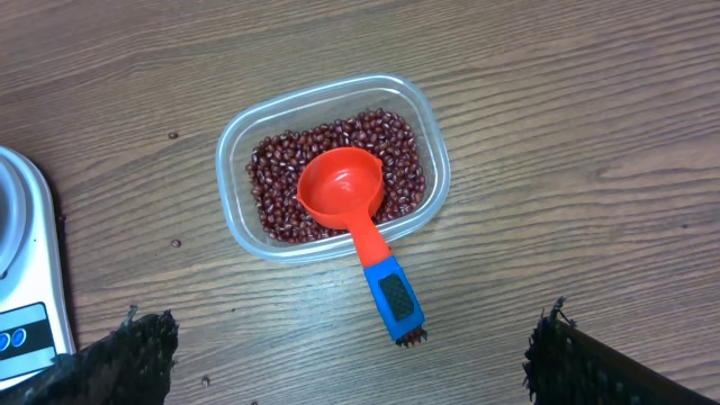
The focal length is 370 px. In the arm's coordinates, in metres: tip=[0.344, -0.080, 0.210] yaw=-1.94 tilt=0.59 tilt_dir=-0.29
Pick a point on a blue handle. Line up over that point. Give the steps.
Blue handle: pixel (396, 299)
Going straight down, the gripper lands at: (368, 292)
Error right in the image ≈ 0.016 m
Error up in the image ≈ -0.003 m
Image right, in the arm's axes = (cos(yaw), sin(yaw)) = (cos(-1.94), sin(-1.94)) = (-0.361, -0.933)
Image up, in the arm's axes = (-sin(yaw), cos(yaw)) = (0.933, -0.361)
Move = error right × image right + error up × image up = 0.016 × (-0.361, -0.933) + (-0.003) × (0.933, -0.361) = (-0.009, -0.014) m
New position = tip + move = (0.344, -0.080) + (-0.009, -0.014) = (0.335, -0.094) m
Distance to move = √((-0.009)² + (-0.014)²) = 0.017 m
Lined up already (within 0.02 m)? 0.017 < 0.02, so yes
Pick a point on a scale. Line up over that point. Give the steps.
Scale: pixel (36, 338)
Going straight down, the gripper lands at: (368, 292)
Error right in the image ≈ -0.281 m
Error up in the image ≈ -0.050 m
Image right, in the arm's axes = (cos(yaw), sin(yaw)) = (cos(-1.94), sin(-1.94)) = (-0.361, -0.933)
Image up, in the arm's axes = (-sin(yaw), cos(yaw)) = (0.933, -0.361)
Move = error right × image right + error up × image up = -0.281 × (-0.361, -0.933) + (-0.050) × (0.933, -0.361) = (0.055, 0.280) m
New position = tip + move = (0.344, -0.080) + (0.055, 0.280) = (0.399, 0.200) m
Distance to move = √(0.055² + 0.280²) = 0.285 m
Lined up already (within 0.02 m)? 0.285 ≥ 0.02, so no
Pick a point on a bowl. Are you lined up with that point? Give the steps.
Bowl: pixel (308, 107)
Going straight down, the gripper lands at: (368, 292)
Error right in the image ≈ -0.046 m
Error up in the image ≈ 0.130 m
Image right, in the arm's axes = (cos(yaw), sin(yaw)) = (cos(-1.94), sin(-1.94)) = (-0.361, -0.933)
Image up, in the arm's axes = (-sin(yaw), cos(yaw)) = (0.933, -0.361)
Move = error right × image right + error up × image up = -0.046 × (-0.361, -0.933) + 0.130 × (0.933, -0.361) = (0.138, -0.004) m
New position = tip + move = (0.344, -0.080) + (0.138, -0.004) = (0.482, -0.084) m
Distance to move = √(0.138² + (-0.004)²) = 0.138 m
Lined up (within 0.02 m)? 0.138 ≥ 0.02, so no
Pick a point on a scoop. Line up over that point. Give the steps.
Scoop: pixel (341, 178)
Going straight down, the gripper lands at: (368, 292)
Error right in the image ≈ -0.024 m
Error up in the image ≈ 0.083 m
Image right, in the arm's axes = (cos(yaw), sin(yaw)) = (cos(-1.94), sin(-1.94)) = (-0.361, -0.933)
Image up, in the arm's axes = (-sin(yaw), cos(yaw)) = (0.933, -0.361)
Move = error right × image right + error up × image up = -0.024 × (-0.361, -0.933) + 0.083 × (0.933, -0.361) = (0.086, -0.008) m
New position = tip + move = (0.344, -0.080) + (0.086, -0.008) = (0.430, -0.088) m
Distance to move = √(0.086² + (-0.008)²) = 0.086 m
Lined up already (within 0.02 m)? 0.086 ≥ 0.02, so no
